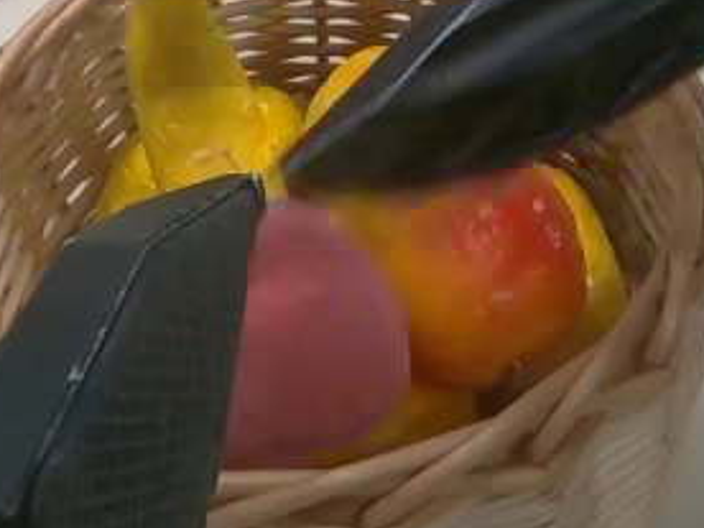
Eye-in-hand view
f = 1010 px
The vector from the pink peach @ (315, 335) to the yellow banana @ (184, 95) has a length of 0.111 metres.
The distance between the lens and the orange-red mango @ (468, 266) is 0.233 metres.
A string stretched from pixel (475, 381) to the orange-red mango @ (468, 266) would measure 0.027 metres.
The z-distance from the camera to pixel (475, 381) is 0.236 metres.
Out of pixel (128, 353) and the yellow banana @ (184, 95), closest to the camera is pixel (128, 353).
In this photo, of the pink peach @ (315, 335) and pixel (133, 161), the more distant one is pixel (133, 161).
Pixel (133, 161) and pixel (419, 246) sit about 0.121 metres from each other.
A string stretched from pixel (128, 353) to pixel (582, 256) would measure 0.188 metres.
